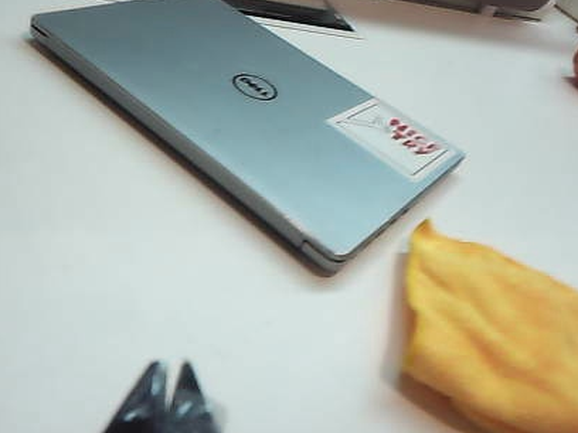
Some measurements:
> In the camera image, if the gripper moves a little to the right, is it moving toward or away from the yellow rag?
toward
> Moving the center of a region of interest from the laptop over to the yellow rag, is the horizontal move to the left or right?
right
